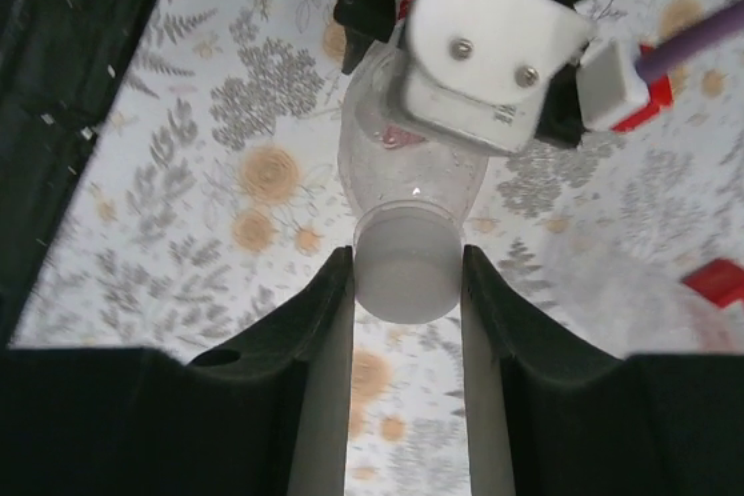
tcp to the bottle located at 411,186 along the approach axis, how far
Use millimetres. 20 millimeters
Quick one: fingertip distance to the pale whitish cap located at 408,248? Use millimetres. 18 millimeters
